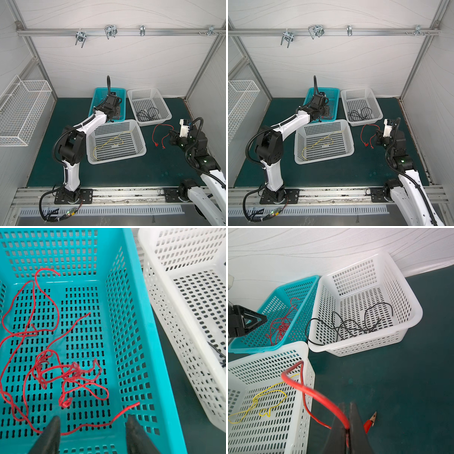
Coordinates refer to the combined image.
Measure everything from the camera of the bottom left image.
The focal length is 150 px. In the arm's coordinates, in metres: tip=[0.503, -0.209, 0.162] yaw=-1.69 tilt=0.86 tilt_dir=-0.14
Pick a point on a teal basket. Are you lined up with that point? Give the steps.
Teal basket: at (146, 352)
Spot straight below the gripper: (87, 414)
Gap right in the image ~ 0.065 m
Gap up in the image ~ 0.064 m
Image right, in the arm's axes = (cos(yaw), sin(yaw)) = (cos(-1.69), sin(-1.69)) = (-0.119, -0.993)
Image up, in the arm's axes = (-sin(yaw), cos(yaw)) = (0.993, -0.119)
Move = gap right * image right + gap up * image up = 0.065 * (-0.119, -0.993) + 0.064 * (0.993, -0.119) = (0.056, -0.072) m
New position = tip + move = (0.503, -0.209) + (0.056, -0.072) = (0.559, -0.281) m
Length of the move = sqrt(0.056**2 + (-0.072)**2) = 0.091 m
Lined up (within 0.02 m)? 0.091 >= 0.02, so no
